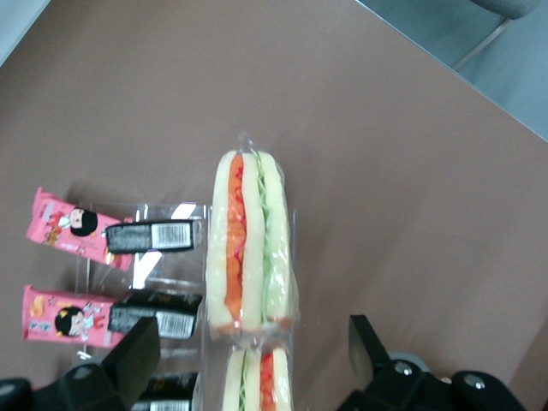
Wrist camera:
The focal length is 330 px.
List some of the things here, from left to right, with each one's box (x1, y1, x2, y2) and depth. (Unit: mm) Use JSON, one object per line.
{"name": "pink snack package", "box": [22, 285, 124, 348], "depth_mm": 346}
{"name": "pink snack package", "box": [26, 188, 132, 271], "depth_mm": 349}
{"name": "clear plastic tray", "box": [75, 203, 297, 411], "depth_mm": 419}
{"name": "black snack package", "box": [105, 220, 194, 254], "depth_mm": 285}
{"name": "black snack package", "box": [108, 289, 202, 339], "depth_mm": 284}
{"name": "black snack package", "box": [132, 373, 200, 411], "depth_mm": 291}
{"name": "wrapped sandwich", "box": [206, 149, 298, 334], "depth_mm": 201}
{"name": "wrapped sandwich", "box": [222, 348, 292, 411], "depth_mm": 260}

